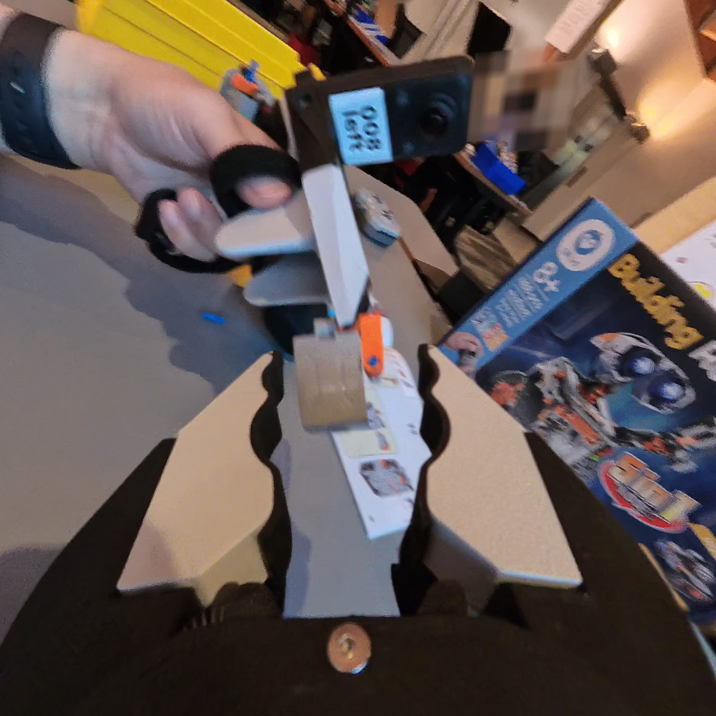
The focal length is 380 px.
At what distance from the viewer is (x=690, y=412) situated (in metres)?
0.27

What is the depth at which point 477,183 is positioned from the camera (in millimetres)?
2285

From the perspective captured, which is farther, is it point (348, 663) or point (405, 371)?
point (405, 371)

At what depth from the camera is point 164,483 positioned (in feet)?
0.25

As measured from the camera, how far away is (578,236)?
358 mm

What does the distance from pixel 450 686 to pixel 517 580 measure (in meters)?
0.02

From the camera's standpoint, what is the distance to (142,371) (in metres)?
0.23

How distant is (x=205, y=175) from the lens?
0.21 meters

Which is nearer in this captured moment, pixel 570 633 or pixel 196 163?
pixel 570 633

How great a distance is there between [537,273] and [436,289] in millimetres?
243

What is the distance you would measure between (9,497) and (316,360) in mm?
151

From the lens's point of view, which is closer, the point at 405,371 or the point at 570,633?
the point at 570,633

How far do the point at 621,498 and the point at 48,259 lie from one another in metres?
0.45

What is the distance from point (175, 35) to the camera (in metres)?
0.38

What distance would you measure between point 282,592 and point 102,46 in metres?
0.28

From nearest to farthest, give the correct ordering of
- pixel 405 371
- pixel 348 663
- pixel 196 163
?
pixel 348 663
pixel 196 163
pixel 405 371

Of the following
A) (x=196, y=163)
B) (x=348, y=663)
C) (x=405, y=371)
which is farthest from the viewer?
(x=405, y=371)

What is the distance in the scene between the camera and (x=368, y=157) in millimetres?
246

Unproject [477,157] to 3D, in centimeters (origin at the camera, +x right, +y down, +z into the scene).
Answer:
(68.9, -115.3, 228.8)

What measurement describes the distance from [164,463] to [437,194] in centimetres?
299.8

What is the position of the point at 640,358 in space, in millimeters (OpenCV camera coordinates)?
(226, 2, 304)

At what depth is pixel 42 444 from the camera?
17.8 cm

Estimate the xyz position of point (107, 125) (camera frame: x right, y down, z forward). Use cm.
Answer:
(-12.2, -11.2, 19.2)
